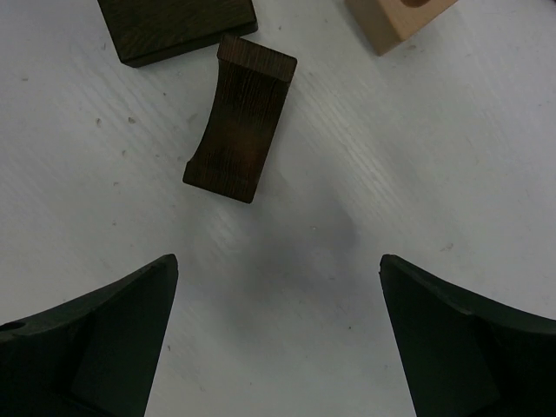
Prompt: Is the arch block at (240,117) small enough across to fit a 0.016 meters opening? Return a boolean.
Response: False

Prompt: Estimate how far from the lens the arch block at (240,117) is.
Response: Around 14 centimeters

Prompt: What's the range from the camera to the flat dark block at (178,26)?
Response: Around 14 centimeters

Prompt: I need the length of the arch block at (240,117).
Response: Around 6 centimeters

